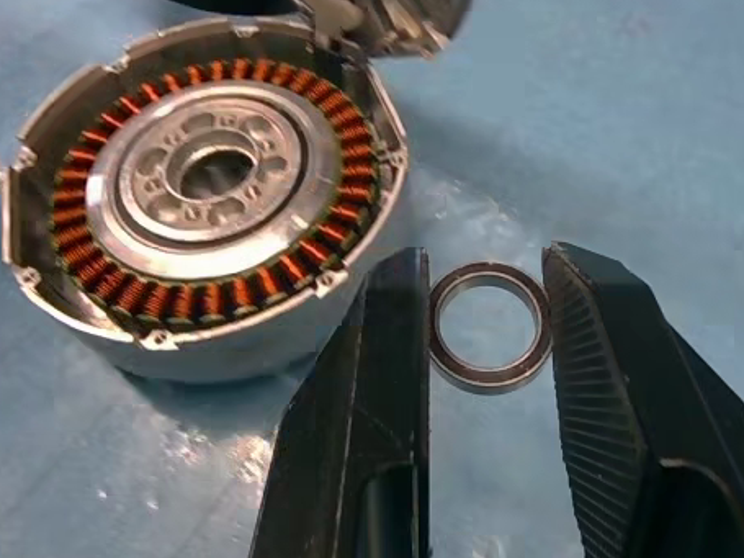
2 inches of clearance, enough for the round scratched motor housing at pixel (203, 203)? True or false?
false
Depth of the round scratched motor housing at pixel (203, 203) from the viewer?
approx. 6.2 inches
